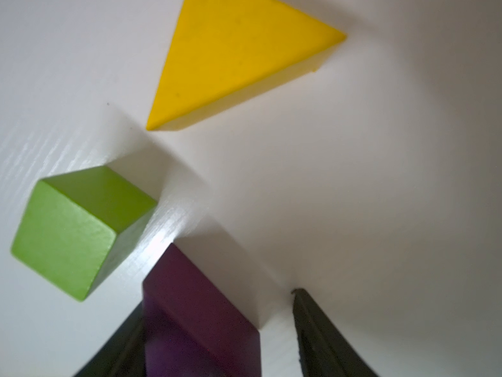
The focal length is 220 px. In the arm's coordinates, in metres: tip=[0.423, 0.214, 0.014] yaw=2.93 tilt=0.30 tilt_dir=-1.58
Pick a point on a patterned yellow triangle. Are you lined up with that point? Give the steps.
Patterned yellow triangle: pixel (246, 43)
Going straight down, the gripper lands at: (224, 303)
Gap right in the picture ~ 0.006 m
Gap up in the picture ~ 0.090 m
Picture right, in the arm's axes = (cos(yaw), sin(yaw)) = (cos(2.93), sin(2.93)) = (-0.978, 0.210)
Picture up, in the arm's axes = (-sin(yaw), cos(yaw)) = (-0.210, -0.978)
Move = gap right * picture right + gap up * picture up = 0.006 * (-0.978, 0.210) + 0.090 * (-0.210, -0.978) = (-0.025, -0.087) m
Goal = tip + move = (0.423, 0.214) + (-0.025, -0.087) = (0.398, 0.127) m
Length of the move = sqrt((-0.025)**2 + (-0.087)**2) = 0.091 m
Lined up (within 0.02 m)? 0.091 >= 0.02, so no
